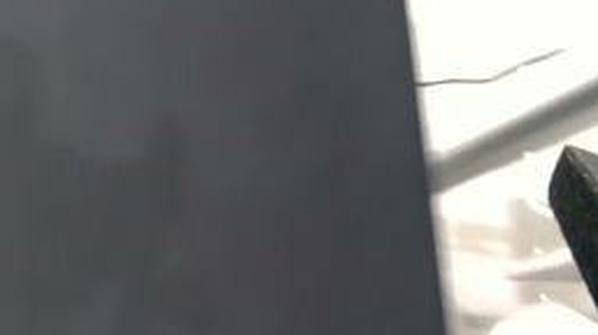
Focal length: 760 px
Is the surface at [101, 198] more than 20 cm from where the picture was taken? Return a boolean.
true
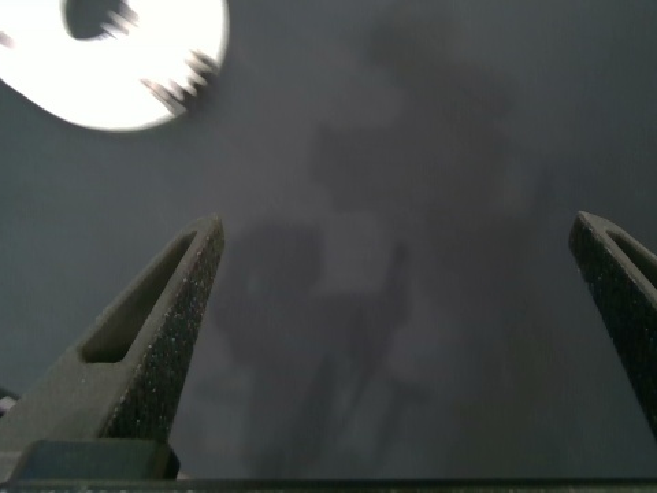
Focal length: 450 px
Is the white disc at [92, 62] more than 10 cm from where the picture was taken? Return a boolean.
true
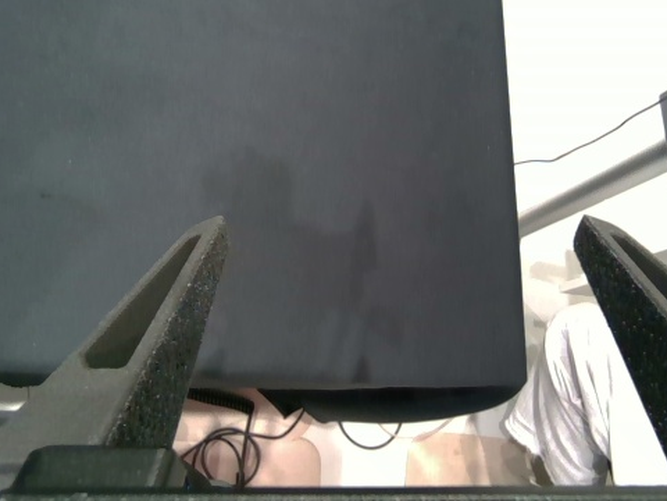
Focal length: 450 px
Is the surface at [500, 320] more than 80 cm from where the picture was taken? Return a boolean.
false
